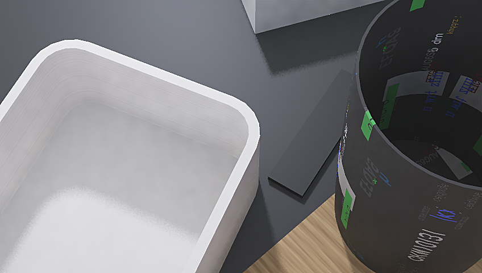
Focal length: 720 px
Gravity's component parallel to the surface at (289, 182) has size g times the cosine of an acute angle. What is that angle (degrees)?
90
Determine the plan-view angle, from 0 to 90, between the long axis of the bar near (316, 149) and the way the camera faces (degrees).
34
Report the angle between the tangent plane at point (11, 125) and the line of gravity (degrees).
0
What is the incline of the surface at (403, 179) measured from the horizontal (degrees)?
90
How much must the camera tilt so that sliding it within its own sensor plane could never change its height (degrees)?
28
